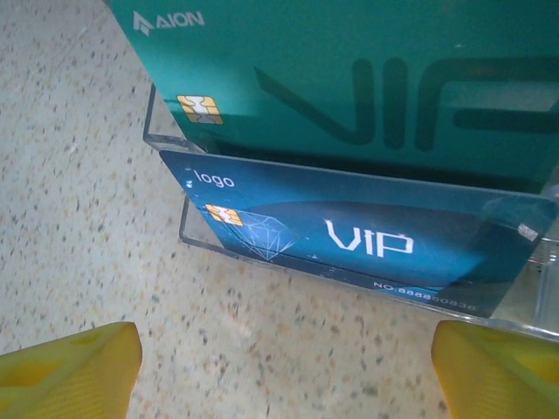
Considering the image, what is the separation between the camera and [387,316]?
107mm

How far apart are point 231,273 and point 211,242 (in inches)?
0.60

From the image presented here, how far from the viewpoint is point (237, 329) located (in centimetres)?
12.7

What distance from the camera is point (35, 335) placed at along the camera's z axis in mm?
170

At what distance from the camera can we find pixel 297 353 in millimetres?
117

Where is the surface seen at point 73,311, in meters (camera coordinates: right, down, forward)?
(-0.099, 0.047, 0.162)

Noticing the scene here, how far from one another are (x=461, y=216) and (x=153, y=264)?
0.123 metres

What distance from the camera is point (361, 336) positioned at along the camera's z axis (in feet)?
0.359

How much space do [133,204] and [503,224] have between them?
14.3cm

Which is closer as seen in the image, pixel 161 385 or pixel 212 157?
pixel 212 157

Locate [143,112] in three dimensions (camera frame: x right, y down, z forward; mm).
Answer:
(-65, -48, 161)

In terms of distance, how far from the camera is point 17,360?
2.80 inches

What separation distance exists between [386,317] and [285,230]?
0.145 ft

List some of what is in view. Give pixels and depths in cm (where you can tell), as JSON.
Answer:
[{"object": "teal card", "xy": [367, 78]}, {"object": "blue VIP card", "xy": [349, 236], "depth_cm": 8.5}]

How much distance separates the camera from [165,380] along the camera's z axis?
136 millimetres

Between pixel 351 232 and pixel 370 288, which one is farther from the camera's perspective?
pixel 370 288

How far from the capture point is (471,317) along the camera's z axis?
0.318 ft

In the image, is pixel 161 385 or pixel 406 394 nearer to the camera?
pixel 406 394
